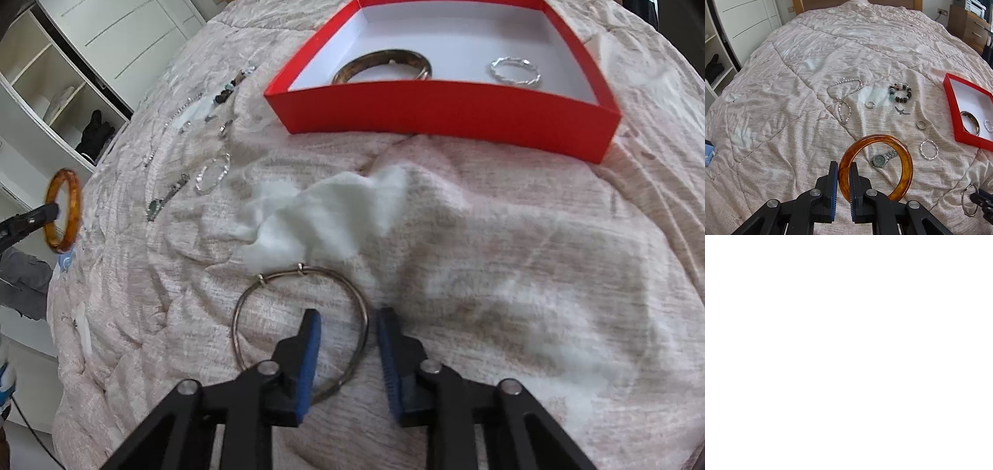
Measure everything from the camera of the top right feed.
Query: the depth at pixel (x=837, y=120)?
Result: roughly 27.6 cm
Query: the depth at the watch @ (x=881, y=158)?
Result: roughly 22.5 cm
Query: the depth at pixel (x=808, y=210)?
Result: roughly 5.7 cm
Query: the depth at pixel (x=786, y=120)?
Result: roughly 27.8 cm
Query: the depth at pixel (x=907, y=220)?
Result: roughly 5.3 cm
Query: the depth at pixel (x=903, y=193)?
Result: roughly 10.5 cm
